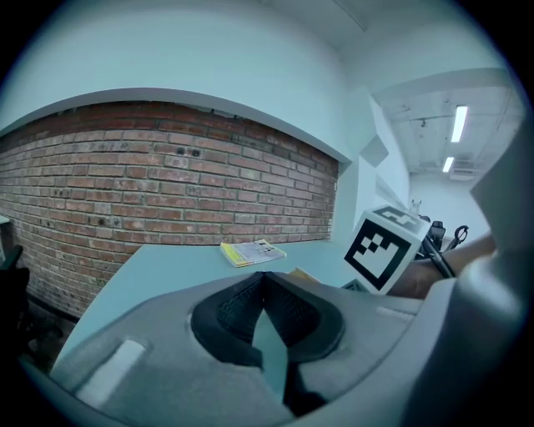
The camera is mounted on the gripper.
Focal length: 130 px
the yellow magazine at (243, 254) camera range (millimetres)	509
